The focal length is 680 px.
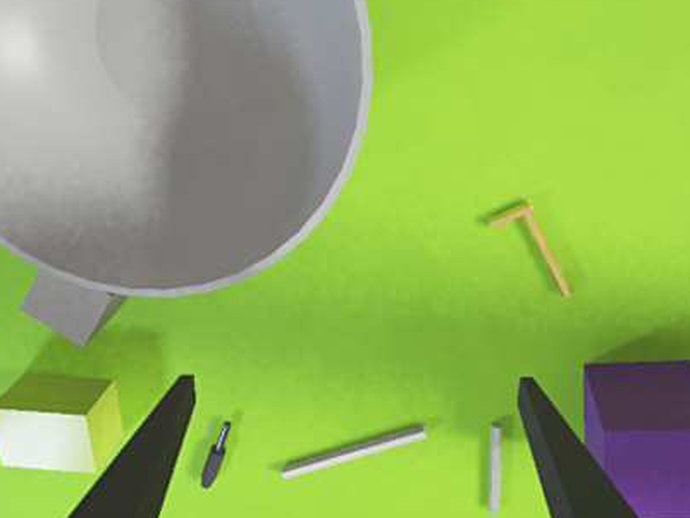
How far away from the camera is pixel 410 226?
0.286m

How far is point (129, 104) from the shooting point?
27.8 cm

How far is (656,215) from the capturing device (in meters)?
0.268

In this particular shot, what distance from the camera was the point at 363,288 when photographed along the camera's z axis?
301 millimetres

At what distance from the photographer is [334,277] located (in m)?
0.301

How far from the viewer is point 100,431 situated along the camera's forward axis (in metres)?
0.333

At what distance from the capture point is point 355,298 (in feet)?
0.998

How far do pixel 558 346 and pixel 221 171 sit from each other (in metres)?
0.164

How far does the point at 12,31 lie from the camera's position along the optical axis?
0.258 meters

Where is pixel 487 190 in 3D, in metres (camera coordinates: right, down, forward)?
(0.059, -0.028, 0.274)

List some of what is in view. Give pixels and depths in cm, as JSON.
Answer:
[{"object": "hex key", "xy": [539, 240], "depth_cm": 27.5}, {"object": "bowl", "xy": [117, 38], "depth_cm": 26.7}, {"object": "block", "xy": [659, 439], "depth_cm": 25.7}, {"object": "plug", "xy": [215, 458], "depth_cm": 34.5}]

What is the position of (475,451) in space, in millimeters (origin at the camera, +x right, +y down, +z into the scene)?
(63, 92, 329)
